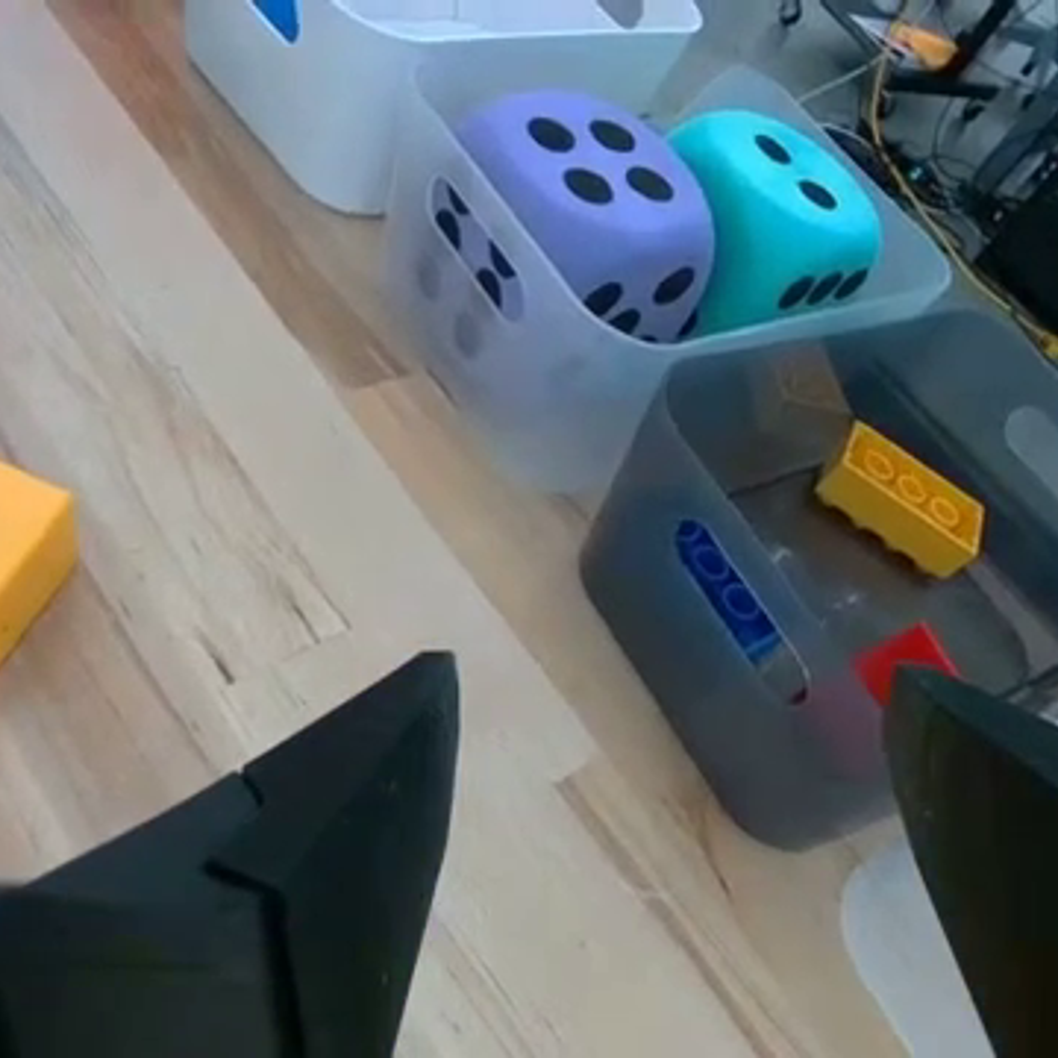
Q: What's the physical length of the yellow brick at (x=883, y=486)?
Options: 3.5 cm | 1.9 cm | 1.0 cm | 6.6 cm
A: 6.6 cm
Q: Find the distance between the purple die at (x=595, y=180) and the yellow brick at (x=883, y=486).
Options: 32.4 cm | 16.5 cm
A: 16.5 cm
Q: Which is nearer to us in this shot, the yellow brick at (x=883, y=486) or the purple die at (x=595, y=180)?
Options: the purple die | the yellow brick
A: the purple die
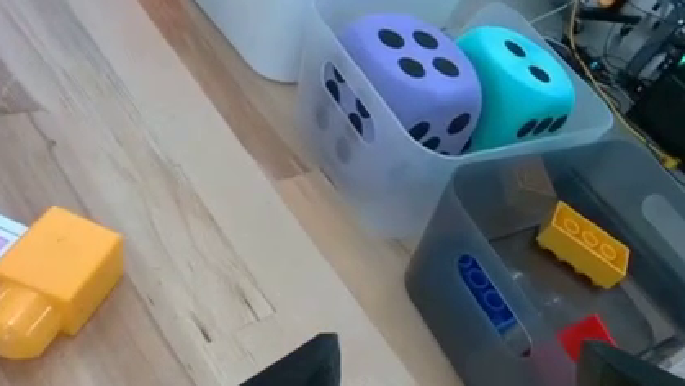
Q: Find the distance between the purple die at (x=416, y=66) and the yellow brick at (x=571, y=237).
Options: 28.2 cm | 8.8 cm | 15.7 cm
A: 15.7 cm
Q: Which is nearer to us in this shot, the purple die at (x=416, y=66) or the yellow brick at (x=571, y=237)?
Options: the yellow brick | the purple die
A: the purple die
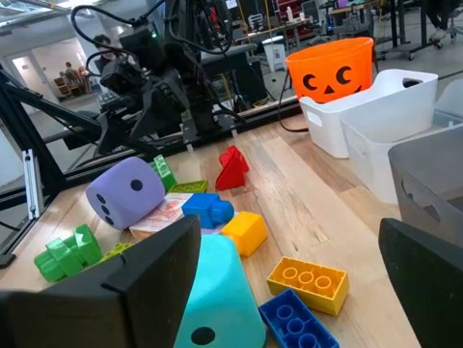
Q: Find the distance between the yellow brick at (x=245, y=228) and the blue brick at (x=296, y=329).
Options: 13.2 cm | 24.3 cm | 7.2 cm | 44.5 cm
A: 13.2 cm
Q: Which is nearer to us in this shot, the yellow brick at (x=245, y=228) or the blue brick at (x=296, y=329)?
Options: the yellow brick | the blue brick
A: the blue brick
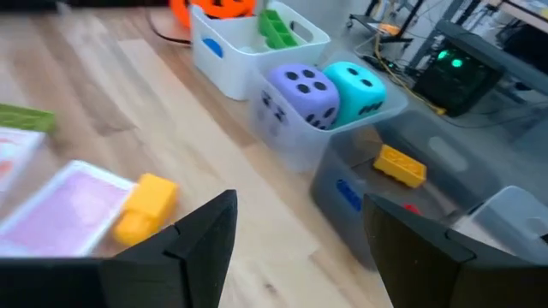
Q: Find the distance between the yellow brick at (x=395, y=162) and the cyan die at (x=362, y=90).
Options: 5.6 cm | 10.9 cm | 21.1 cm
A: 10.9 cm
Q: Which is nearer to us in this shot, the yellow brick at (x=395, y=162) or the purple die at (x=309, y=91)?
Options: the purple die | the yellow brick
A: the purple die
